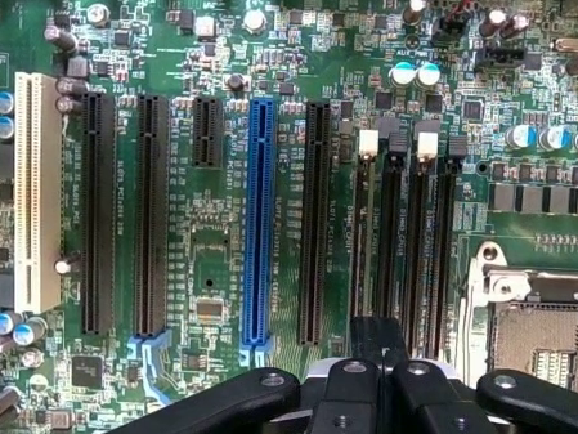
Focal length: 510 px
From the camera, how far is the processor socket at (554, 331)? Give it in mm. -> 187 mm.
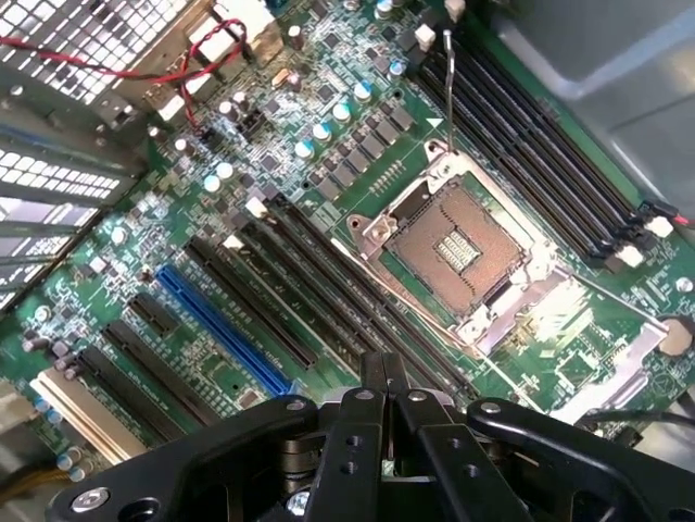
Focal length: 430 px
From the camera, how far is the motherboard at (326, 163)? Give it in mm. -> 221 mm.
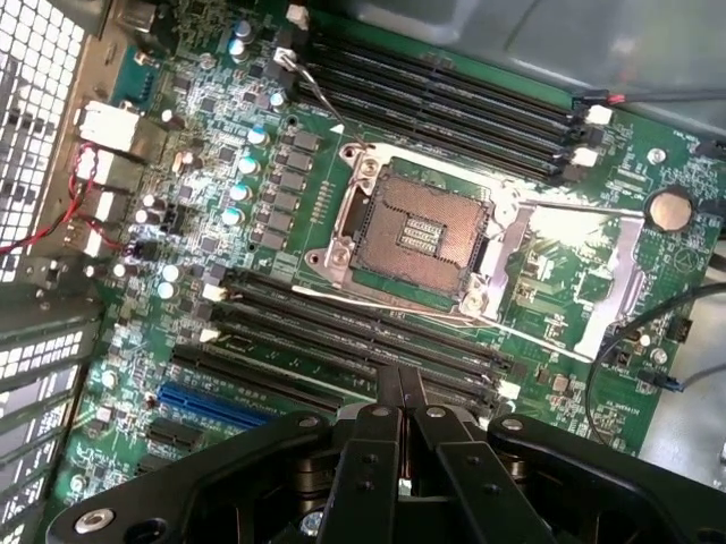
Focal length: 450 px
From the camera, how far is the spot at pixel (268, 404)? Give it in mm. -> 230 mm.
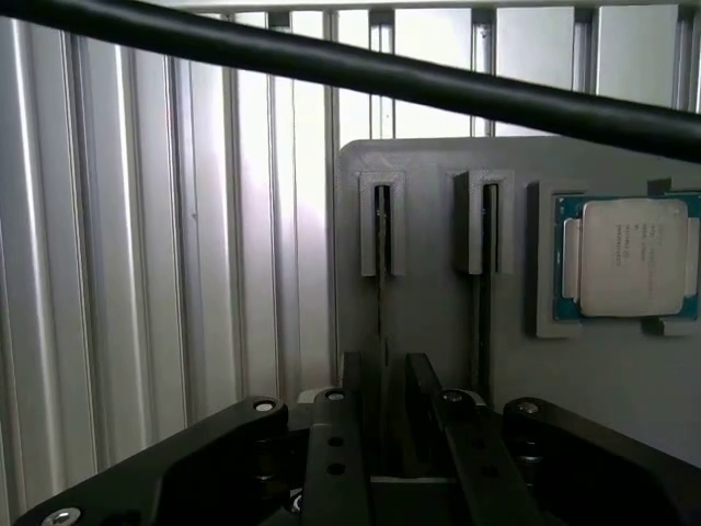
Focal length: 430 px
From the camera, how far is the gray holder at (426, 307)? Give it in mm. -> 169 mm.
